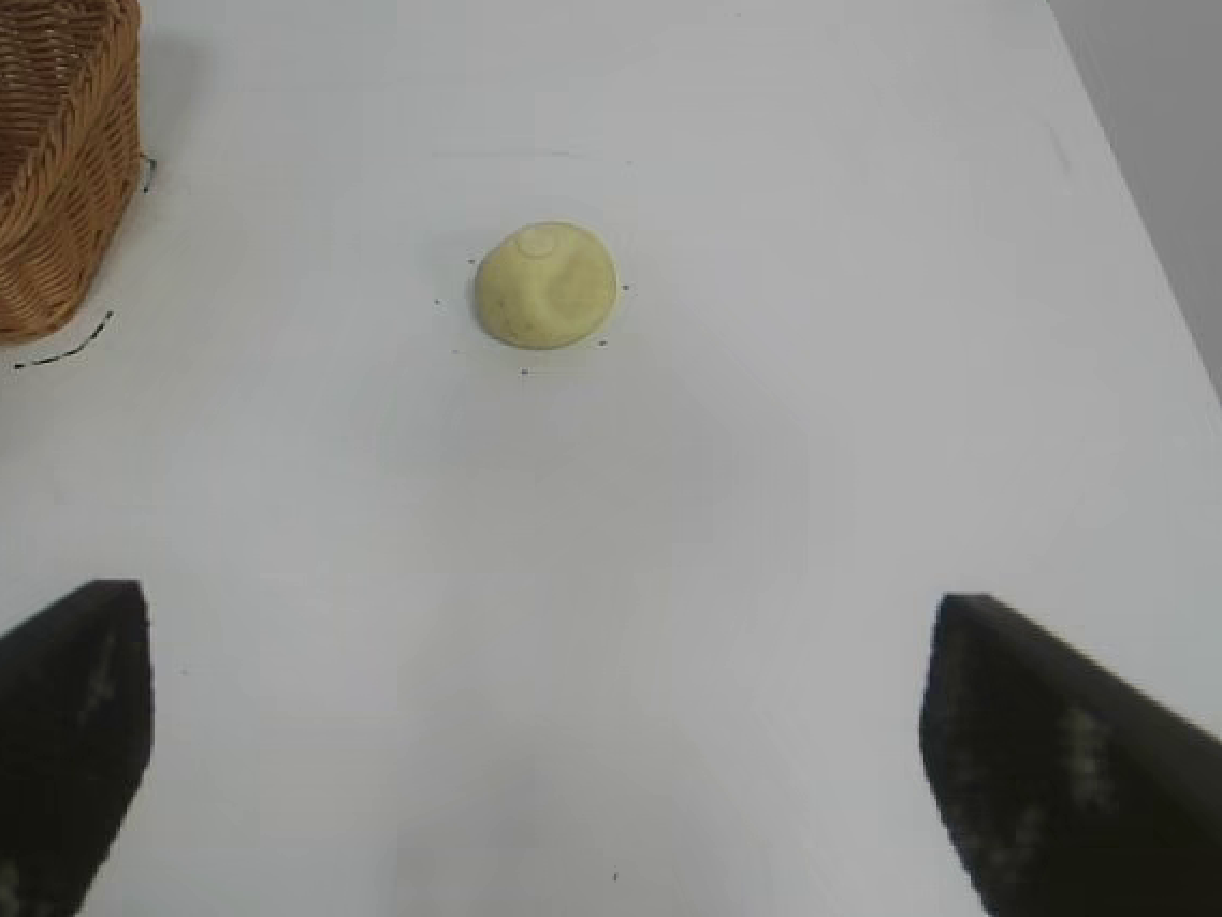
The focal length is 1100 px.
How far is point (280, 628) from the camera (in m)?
0.396
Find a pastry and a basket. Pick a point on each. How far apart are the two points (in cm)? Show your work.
Pastry: at (548, 284), depth ≈ 48.1 cm
Basket: at (41, 209), depth ≈ 46.2 cm
Difference across the image ≈ 21.3 cm
Depth difference = 48.1 − 46.2 = 1.9 cm
Total distance = √(difference across the image² + depth difference²) = √(21.3² + 1.9²) = 21.4 cm
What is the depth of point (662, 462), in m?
0.448
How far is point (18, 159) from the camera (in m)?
0.605
